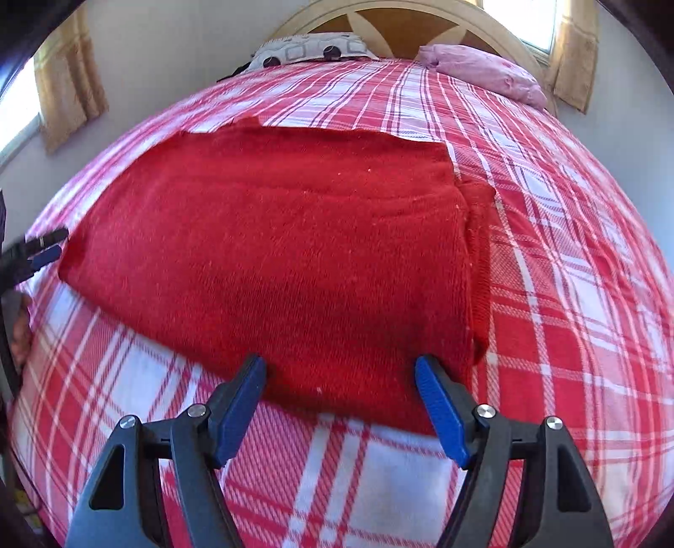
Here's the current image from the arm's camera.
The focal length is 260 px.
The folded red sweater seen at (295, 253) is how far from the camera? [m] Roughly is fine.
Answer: 0.14
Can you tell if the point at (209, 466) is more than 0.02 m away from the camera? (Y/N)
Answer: Y
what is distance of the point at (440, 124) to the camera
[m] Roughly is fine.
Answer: 0.33
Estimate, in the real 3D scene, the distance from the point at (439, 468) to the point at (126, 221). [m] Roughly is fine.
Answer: 0.29
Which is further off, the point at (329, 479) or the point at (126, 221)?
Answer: point at (126, 221)
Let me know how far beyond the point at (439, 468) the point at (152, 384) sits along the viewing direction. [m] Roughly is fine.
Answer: 0.03
